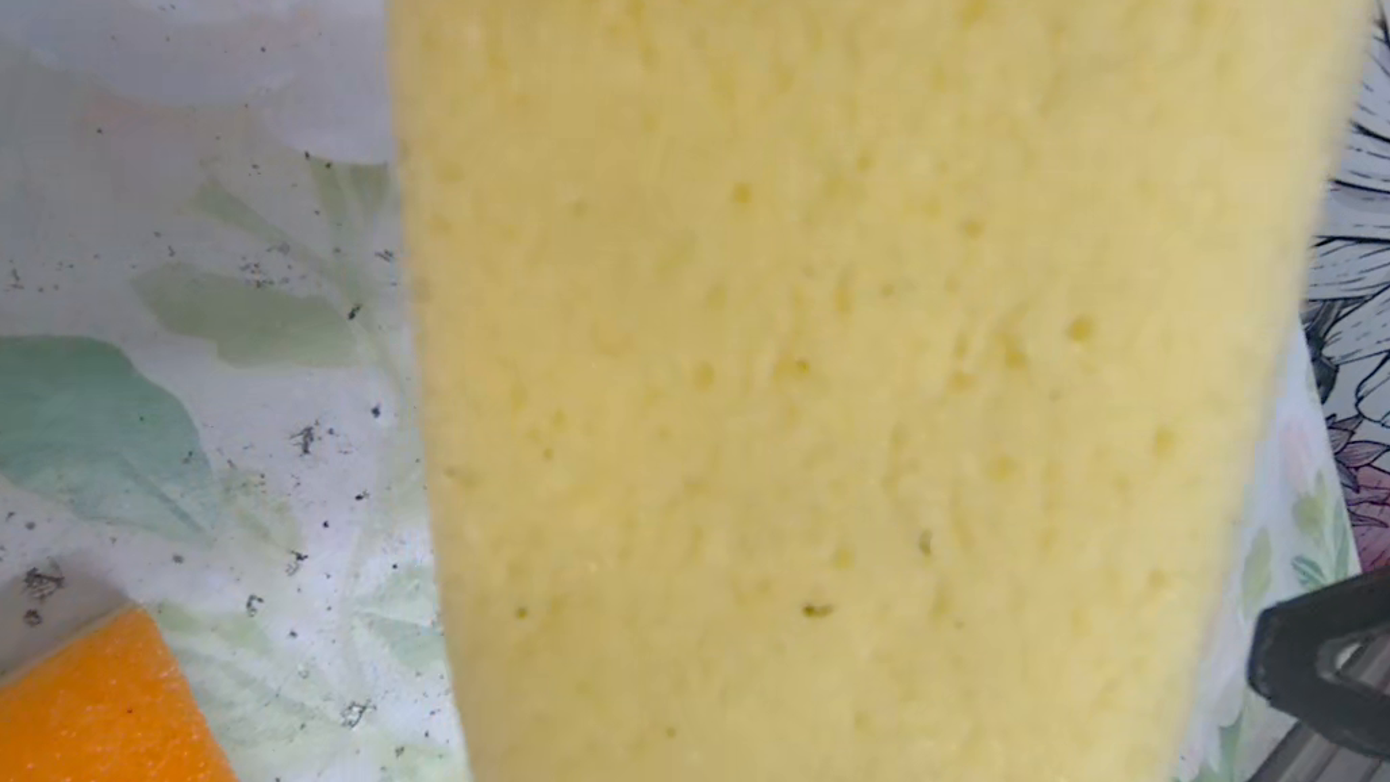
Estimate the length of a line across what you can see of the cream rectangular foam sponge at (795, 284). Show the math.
Real size ≈ 6.2 cm
Edge pixels: (415, 284), (1298, 284)
Size in pixels = 1298 − 415 = 883 px
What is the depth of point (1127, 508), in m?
0.069
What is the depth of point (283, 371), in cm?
20.5
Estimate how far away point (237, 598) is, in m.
0.193
